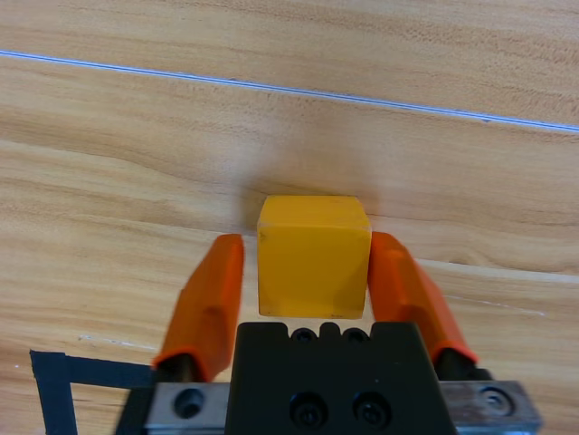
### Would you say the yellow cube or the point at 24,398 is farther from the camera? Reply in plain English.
The point at 24,398, I'd say.

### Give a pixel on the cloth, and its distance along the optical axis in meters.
I can't spot any cloth.

